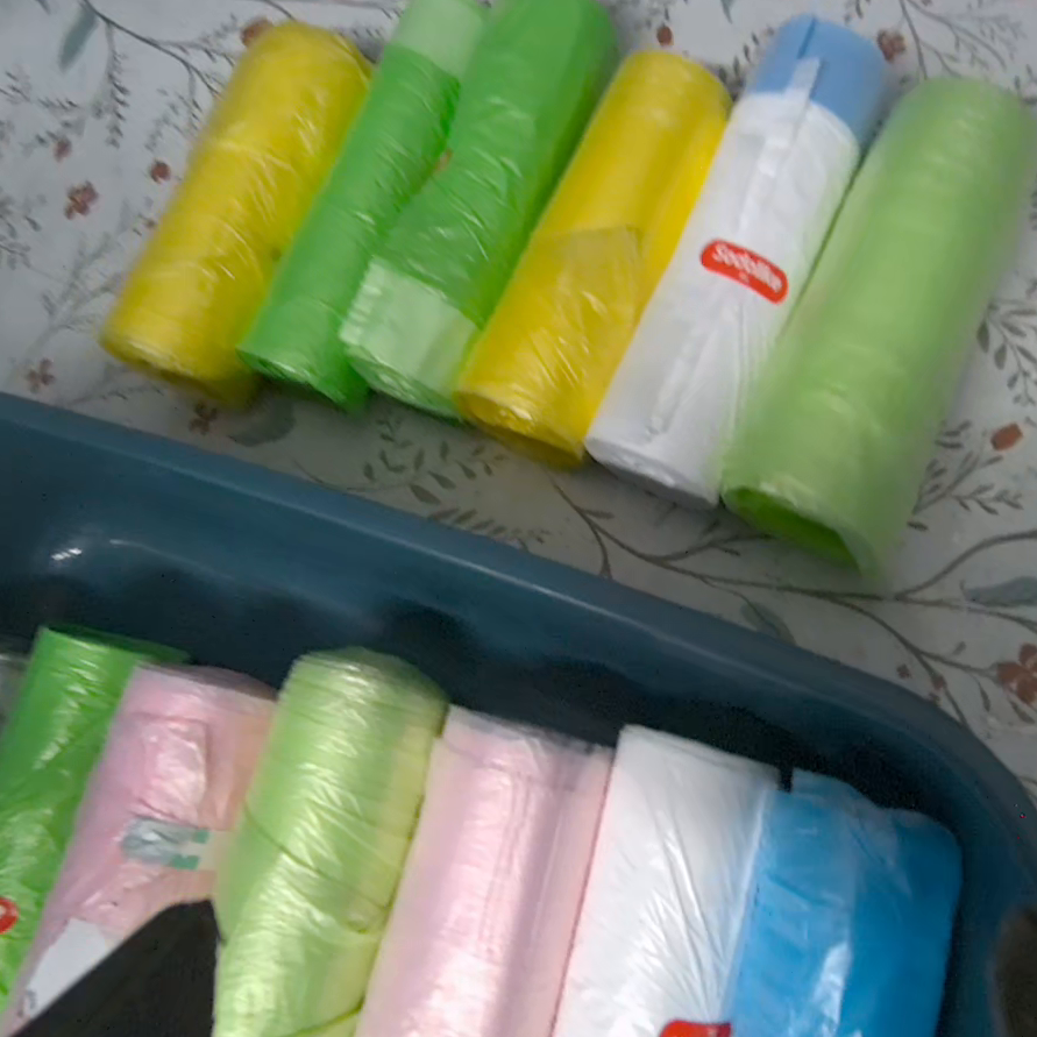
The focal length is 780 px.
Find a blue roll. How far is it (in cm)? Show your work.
Location: (845, 971)
Edges: (730, 991), (936, 1025)
Size in pixels = √((936 - 730)² + (1025 - 991)²) = 209 px
Real size ≈ 4.5 cm
Distance from the camera = focal length × real size / size in pixels = 780 × 4.5 / 209 = 16.8 cm
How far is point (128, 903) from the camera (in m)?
0.202
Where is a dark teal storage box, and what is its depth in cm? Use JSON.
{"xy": [251, 499], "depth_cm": 20.8}
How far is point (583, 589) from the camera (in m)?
0.182
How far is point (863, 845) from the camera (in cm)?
17.7
